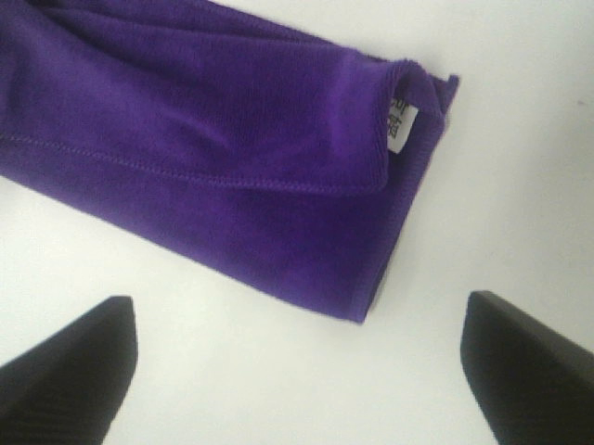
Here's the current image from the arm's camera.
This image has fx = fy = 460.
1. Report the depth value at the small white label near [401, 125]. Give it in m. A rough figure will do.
0.22 m
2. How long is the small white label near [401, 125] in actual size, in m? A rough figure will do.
0.02 m
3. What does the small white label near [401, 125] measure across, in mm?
12 mm
